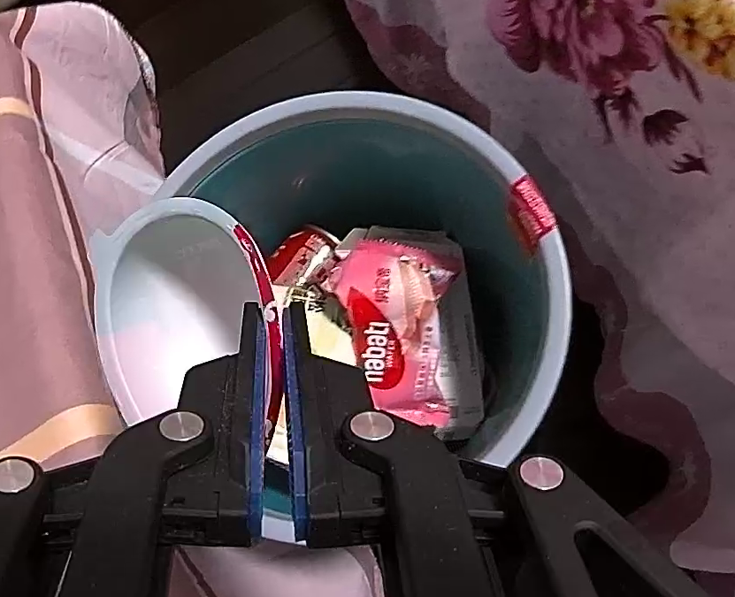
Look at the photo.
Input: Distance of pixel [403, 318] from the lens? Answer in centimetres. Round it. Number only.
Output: 31
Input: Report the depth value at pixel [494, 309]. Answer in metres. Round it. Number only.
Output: 0.36
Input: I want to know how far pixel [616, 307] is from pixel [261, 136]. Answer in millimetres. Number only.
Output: 300
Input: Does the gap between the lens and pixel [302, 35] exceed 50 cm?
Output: yes
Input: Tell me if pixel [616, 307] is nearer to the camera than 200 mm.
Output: no
